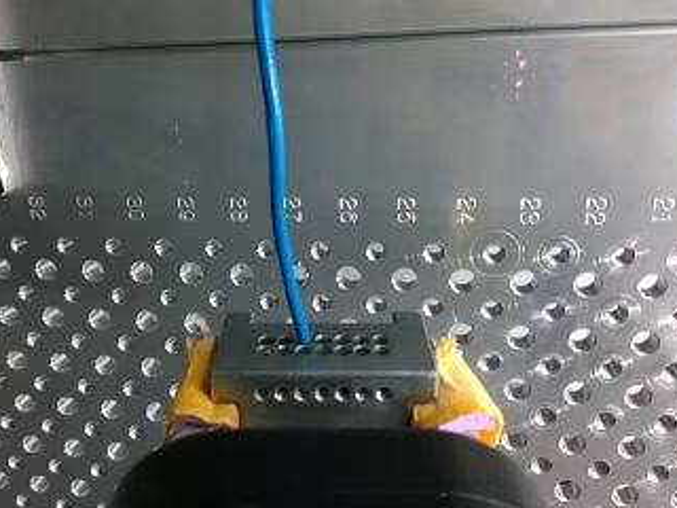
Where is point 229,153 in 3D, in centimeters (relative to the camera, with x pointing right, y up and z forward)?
(-3.8, 3.5, 22.4)

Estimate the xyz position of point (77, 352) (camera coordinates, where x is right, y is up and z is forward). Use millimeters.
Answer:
(-107, -40, 256)

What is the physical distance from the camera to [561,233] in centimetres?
21.4

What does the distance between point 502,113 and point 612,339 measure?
0.281 feet

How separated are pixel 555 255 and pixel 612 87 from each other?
0.179ft

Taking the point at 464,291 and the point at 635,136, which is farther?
the point at 464,291

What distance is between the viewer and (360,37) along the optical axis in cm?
20.7

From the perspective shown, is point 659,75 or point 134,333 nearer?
point 659,75

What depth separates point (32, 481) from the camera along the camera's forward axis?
0.277 meters

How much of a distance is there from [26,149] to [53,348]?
3.18 inches

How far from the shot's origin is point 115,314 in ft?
0.814

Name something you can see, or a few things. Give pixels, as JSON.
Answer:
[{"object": "cable", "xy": [276, 159]}]

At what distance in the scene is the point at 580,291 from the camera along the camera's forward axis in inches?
8.58

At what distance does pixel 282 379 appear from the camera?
12.5 centimetres

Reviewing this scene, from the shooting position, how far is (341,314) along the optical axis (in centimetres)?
23.4

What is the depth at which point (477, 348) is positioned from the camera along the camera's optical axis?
0.229m

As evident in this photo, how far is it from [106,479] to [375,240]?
0.160 meters

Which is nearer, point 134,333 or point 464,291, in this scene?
point 464,291
